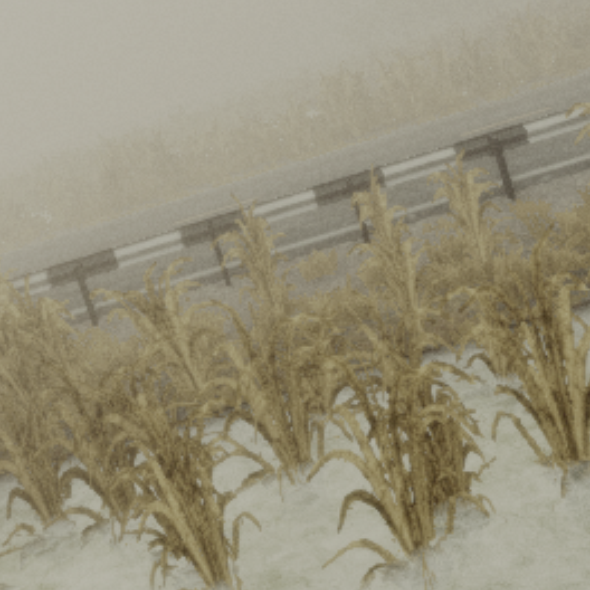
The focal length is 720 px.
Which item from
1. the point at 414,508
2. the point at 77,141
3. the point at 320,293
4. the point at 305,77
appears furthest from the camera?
the point at 77,141

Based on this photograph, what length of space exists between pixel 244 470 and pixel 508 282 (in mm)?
3041

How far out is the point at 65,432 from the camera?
7513 millimetres

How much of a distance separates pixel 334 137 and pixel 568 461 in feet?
50.7

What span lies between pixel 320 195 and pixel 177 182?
10567 mm

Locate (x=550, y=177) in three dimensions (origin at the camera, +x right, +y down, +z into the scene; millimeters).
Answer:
(3537, -1731, 10414)

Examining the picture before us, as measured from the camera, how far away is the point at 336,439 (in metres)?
7.03

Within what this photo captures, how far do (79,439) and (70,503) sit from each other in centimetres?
94

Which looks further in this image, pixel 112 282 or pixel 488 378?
pixel 112 282

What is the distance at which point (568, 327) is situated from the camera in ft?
16.3

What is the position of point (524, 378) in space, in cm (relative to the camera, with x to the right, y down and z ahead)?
(148, 48, 523)

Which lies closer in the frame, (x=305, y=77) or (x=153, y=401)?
(x=153, y=401)

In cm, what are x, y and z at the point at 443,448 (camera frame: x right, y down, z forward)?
(94, 93, 523)

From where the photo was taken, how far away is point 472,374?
656cm

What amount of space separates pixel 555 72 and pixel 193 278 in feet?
45.0

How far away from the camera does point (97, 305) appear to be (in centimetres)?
1061

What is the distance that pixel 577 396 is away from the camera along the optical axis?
16.9ft

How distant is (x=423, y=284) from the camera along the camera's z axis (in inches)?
315

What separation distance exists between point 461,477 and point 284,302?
3.17m

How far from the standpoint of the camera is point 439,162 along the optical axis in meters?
10.1

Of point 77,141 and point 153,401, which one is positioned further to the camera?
point 77,141

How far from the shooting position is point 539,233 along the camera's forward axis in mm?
8388

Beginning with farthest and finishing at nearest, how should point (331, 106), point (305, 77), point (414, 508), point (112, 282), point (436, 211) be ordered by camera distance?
point (305, 77) > point (331, 106) > point (112, 282) > point (436, 211) > point (414, 508)
